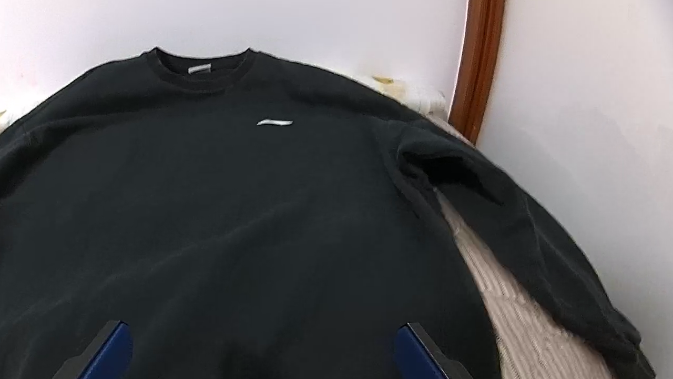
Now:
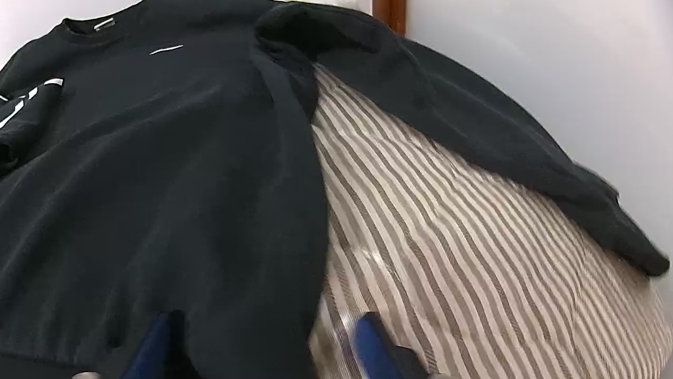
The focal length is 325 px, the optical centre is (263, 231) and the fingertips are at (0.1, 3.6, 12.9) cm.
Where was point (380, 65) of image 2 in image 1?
[506, 221]
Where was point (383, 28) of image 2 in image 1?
[510, 182]
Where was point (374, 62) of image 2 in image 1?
[500, 216]
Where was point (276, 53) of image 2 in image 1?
[414, 179]
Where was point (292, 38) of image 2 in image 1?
[429, 167]
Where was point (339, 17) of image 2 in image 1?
[484, 168]
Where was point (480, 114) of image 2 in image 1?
[568, 277]
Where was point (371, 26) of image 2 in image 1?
[507, 182]
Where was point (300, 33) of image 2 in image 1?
[441, 167]
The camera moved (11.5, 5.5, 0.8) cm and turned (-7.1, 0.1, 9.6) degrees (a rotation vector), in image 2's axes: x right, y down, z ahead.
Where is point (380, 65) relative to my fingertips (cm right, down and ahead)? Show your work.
In image 1: (506, 221)
Lens distortion: too large to triangulate
Depth ≈ 22.3 cm
Right of the camera ≈ 9.3 cm
Down from the camera ≈ -13.2 cm
From the fingertips = (right, down, depth) - fingertips = (9.3, -13.2, 22.3) - (0.1, 3.6, 12.9) = (9.2, -16.8, 9.4) cm
Between the fingers? no
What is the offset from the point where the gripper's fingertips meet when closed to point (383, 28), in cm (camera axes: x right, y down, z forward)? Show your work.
In image 1: (510, 182)
Lens distortion: too large to triangulate
Depth ≈ 21.3 cm
Right of the camera ≈ 9.7 cm
Down from the camera ≈ -16.5 cm
From the fingertips = (right, down, depth) - fingertips = (9.7, -16.5, 21.3) - (0.1, 3.6, 12.9) = (9.6, -20.1, 8.4) cm
Between the fingers? no
